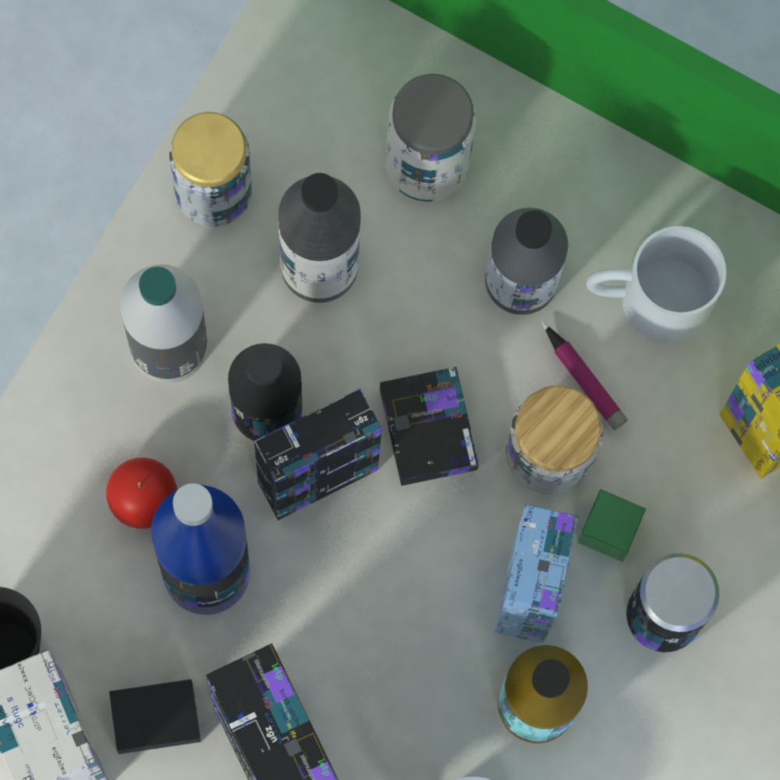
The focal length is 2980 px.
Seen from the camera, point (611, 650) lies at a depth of two hundred fifty-eight centimetres.
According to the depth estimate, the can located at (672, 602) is two hundred forty-seven centimetres from the camera.
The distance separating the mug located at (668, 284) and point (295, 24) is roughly forty-one centimetres.
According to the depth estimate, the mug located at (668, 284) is two hundred sixty-six centimetres from the camera.
